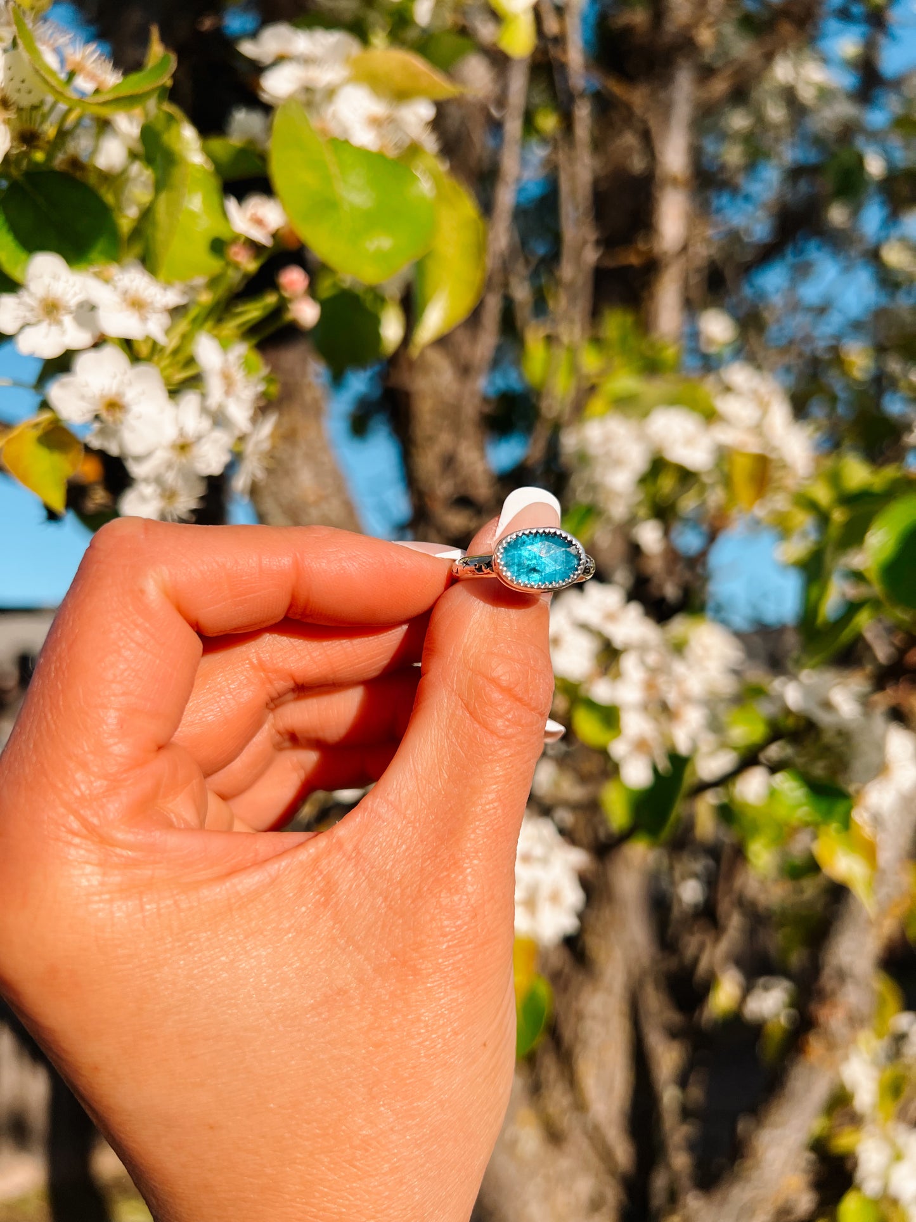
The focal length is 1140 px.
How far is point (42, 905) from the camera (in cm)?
14.5
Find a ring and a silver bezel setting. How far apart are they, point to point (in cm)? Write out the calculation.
Ring: at (532, 561), depth: about 17.2 cm
Silver bezel setting: at (541, 585), depth: about 17.2 cm
Difference in the image plane: about 0.4 cm
Depth difference = 17.2 - 17.2 = 0.0 cm
Straight-line distance = sqrt(difference in the image plane^2 + depth difference^2) = sqrt(0.4^2 + 0.0^2) = 0.4 cm
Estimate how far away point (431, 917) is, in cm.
15.7
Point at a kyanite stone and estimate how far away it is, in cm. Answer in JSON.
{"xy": [539, 559], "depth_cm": 17.2}
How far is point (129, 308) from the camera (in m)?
0.184
